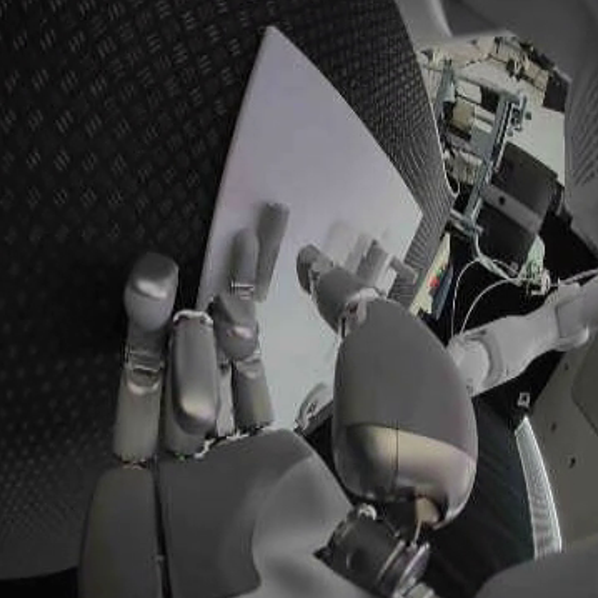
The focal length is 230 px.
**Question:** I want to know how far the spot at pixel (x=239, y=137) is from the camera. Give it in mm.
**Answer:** 96

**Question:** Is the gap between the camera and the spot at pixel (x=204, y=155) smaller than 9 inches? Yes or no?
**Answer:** Yes

